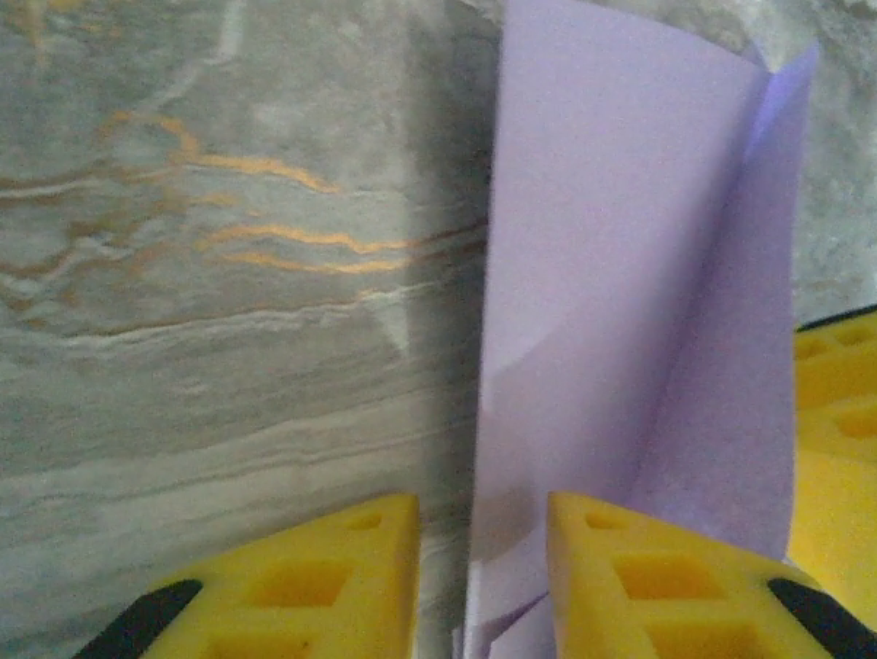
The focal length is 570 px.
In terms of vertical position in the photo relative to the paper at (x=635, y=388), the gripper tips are further down.
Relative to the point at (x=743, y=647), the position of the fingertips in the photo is higher.
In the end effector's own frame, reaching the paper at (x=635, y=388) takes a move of 2.9 cm to the right, 1.1 cm up and 2.3 cm forward.
